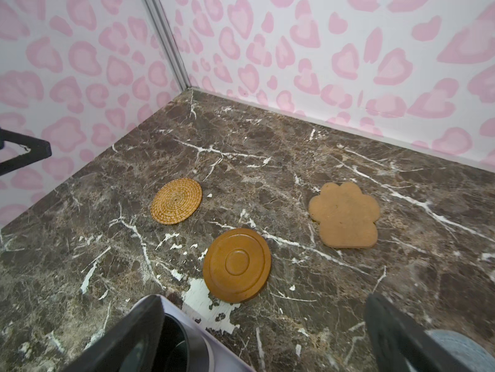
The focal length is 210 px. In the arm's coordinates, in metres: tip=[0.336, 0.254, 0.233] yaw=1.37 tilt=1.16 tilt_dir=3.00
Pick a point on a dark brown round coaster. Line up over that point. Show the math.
Dark brown round coaster: at (236, 267)
Going straight down, the gripper lands at: (285, 345)
Gap right in the image ~ -0.068 m
Gap up in the image ~ 0.095 m
Image right, in the arm's axes = (cos(yaw), sin(yaw)) = (cos(1.37), sin(1.37)) = (0.199, 0.980)
Image up, in the arm's axes = (-sin(yaw), cos(yaw)) = (-0.980, 0.199)
Move = gap right * image right + gap up * image up = -0.068 * (0.199, 0.980) + 0.095 * (-0.980, 0.199) = (-0.107, -0.048) m
New position = tip + move = (0.336, 0.254) + (-0.107, -0.048) = (0.229, 0.206) m
Length of the move = sqrt((-0.107)**2 + (-0.048)**2) = 0.117 m
Already lined up (within 0.02 m)? 0.117 >= 0.02, so no
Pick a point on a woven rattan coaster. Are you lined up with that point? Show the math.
Woven rattan coaster: at (178, 198)
Going straight down, the gripper lands at: (285, 345)
Gap right in the image ~ -0.199 m
Gap up in the image ~ 0.235 m
Image right, in the arm's axes = (cos(yaw), sin(yaw)) = (cos(1.37), sin(1.37)) = (0.199, 0.980)
Image up, in the arm's axes = (-sin(yaw), cos(yaw)) = (-0.980, 0.199)
Move = gap right * image right + gap up * image up = -0.199 * (0.199, 0.980) + 0.235 * (-0.980, 0.199) = (-0.270, -0.148) m
New position = tip + move = (0.336, 0.254) + (-0.270, -0.148) = (0.066, 0.106) m
Length of the move = sqrt((-0.270)**2 + (-0.148)**2) = 0.308 m
Lined up (within 0.02 m)? 0.308 >= 0.02, so no
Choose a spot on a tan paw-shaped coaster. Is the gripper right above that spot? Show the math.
Tan paw-shaped coaster: at (345, 211)
Going straight down, the gripper lands at: (285, 345)
Gap right in the image ~ 0.119 m
Gap up in the image ~ 0.174 m
Image right, in the arm's axes = (cos(yaw), sin(yaw)) = (cos(1.37), sin(1.37)) = (0.199, 0.980)
Image up, in the arm's axes = (-sin(yaw), cos(yaw)) = (-0.980, 0.199)
Move = gap right * image right + gap up * image up = 0.119 * (0.199, 0.980) + 0.174 * (-0.980, 0.199) = (-0.147, 0.151) m
New position = tip + move = (0.336, 0.254) + (-0.147, 0.151) = (0.189, 0.405) m
Length of the move = sqrt((-0.147)**2 + 0.151**2) = 0.211 m
Lined up (within 0.02 m)? 0.211 >= 0.02, so no
